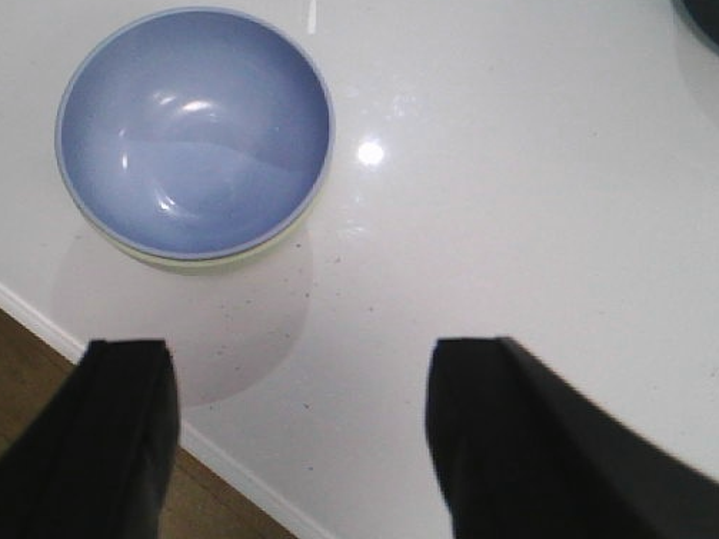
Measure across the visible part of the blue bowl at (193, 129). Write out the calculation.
Physical size ≈ 13.2 cm
Opposite edges: (56, 135), (332, 135)
Apparent size = 332 − 56 = 276 px
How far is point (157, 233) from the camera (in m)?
0.360
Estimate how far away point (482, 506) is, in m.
0.087
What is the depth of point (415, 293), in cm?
37.7
